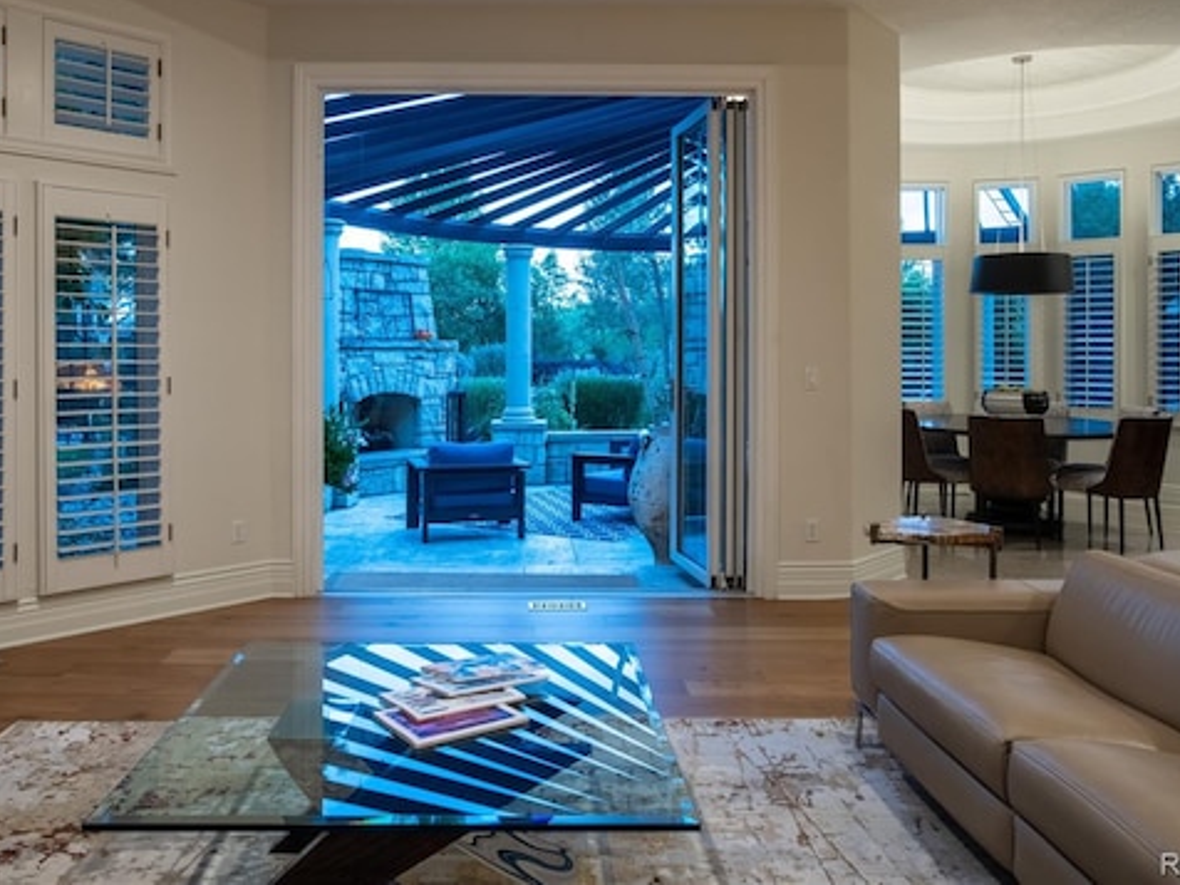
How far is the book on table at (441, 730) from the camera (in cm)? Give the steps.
Opposite edges: (376, 720), (527, 716)
Actual size ≈ 37.2 cm
Apparent size = sqrt((527 - 376)^2 + (720 - 716)^2) = 151 px
Focal length ≈ 920 px
Depth = focal length * actual size / apparent size = 920 * 37.2 / 151 = 226.6 cm
